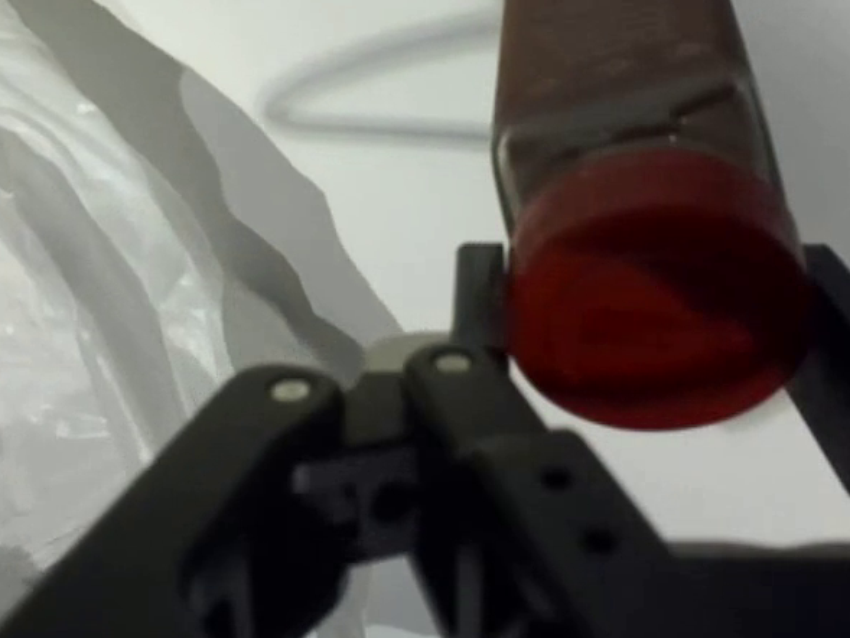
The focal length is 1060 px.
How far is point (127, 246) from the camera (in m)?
0.262
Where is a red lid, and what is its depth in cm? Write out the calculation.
Position in the image: (657, 293)
Opposite edges: (510, 287), (807, 287)
Span in pixels = 807 - 510 = 297 px
Actual span ≈ 4.2 cm
Depth = focal length · actual span / span in pixels = 1060 · 4.2 / 297 = 15.0 cm
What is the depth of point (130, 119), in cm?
31.8
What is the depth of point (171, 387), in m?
0.274
